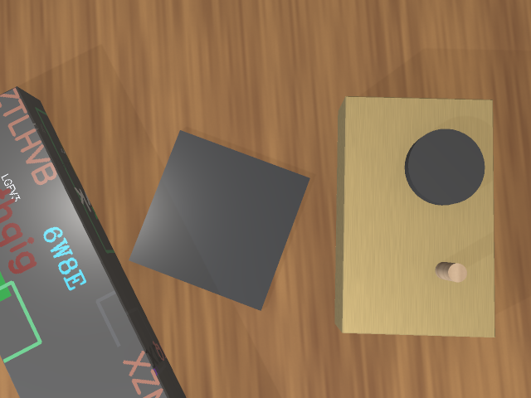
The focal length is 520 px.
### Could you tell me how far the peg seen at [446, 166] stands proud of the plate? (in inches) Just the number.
0.3

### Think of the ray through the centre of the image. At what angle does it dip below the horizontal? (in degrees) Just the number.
85

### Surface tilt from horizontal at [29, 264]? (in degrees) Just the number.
0

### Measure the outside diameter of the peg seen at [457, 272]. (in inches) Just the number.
0.3

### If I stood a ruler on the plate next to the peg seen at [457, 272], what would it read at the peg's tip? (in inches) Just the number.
0.8

